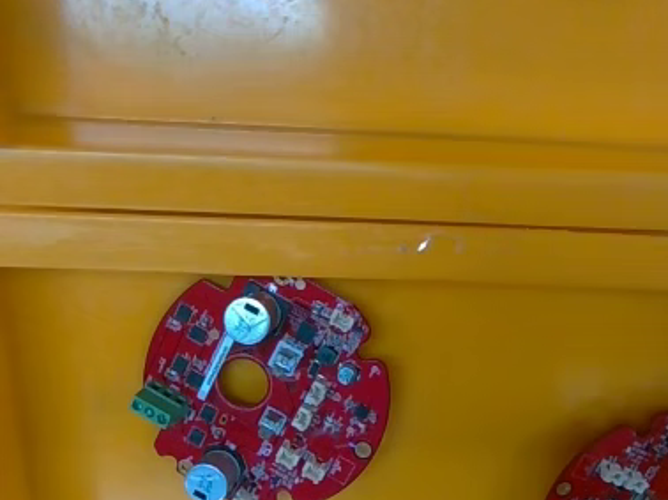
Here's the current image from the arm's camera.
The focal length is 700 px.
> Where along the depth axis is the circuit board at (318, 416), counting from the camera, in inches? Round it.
10 inches, roughly.
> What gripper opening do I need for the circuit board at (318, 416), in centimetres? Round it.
roughly 9 centimetres
